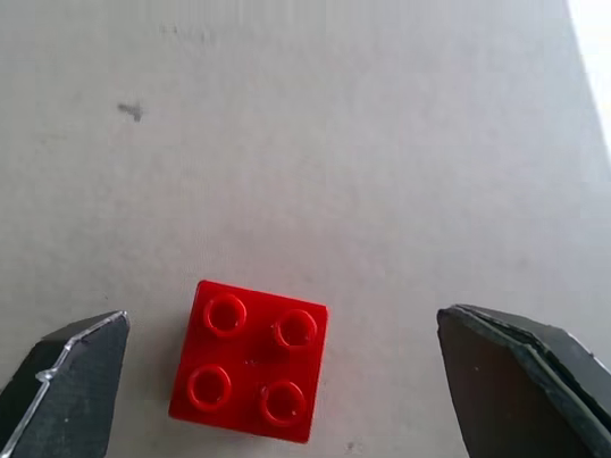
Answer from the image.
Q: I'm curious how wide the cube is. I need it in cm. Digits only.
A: 3.2
